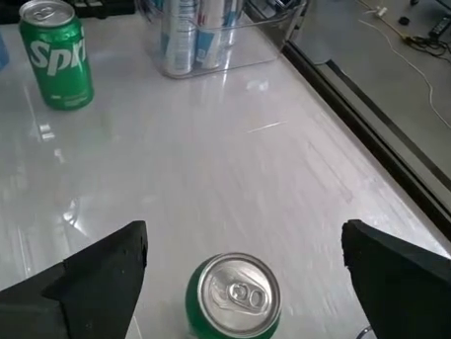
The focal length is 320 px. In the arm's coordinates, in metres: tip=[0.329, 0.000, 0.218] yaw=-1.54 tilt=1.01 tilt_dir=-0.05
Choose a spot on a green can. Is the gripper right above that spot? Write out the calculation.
Green can: at (233, 302)
Spot straight below the gripper: (209, 315)
Gap right in the picture: about 0.015 m
Gap up in the picture: about 0.008 m
Picture right, in the arm's axes = (cos(yaw), sin(yaw)) = (cos(-1.54), sin(-1.54)) = (0.031, -1.000)
Picture up, in the arm's axes = (-sin(yaw), cos(yaw)) = (1.000, 0.031)
Move = gap right * picture right + gap up * picture up = 0.015 * (0.031, -1.000) + 0.008 * (1.000, 0.031) = (0.008, -0.015) m
Target = tip + move = (0.329, 0.000) + (0.008, -0.015) = (0.337, -0.015) m
Distance to move = sqrt(0.008^2 + (-0.015)^2) = 0.017 m
Lined up (within 0.02 m)? 0.017 < 0.02, so yes
